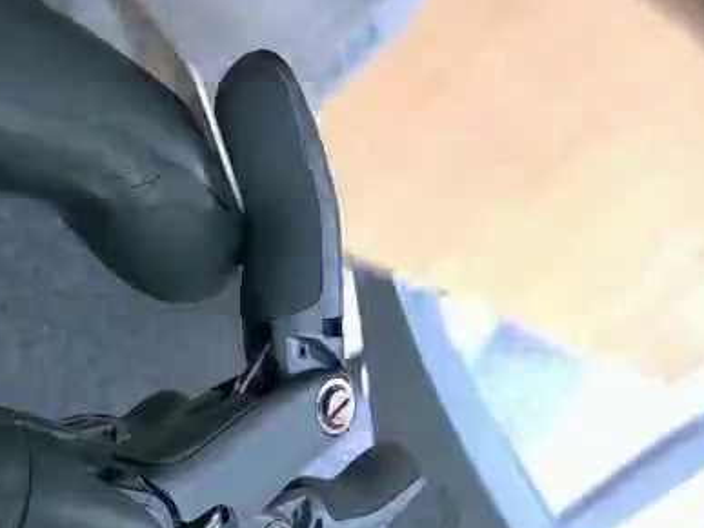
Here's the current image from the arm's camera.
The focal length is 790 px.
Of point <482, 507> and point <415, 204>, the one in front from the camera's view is point <415, 204>.
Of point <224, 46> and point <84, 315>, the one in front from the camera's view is point <224, 46>.
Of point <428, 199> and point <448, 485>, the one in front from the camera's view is point <428, 199>.
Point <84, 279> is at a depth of 1.29 meters.
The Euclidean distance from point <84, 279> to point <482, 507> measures 0.74 meters.
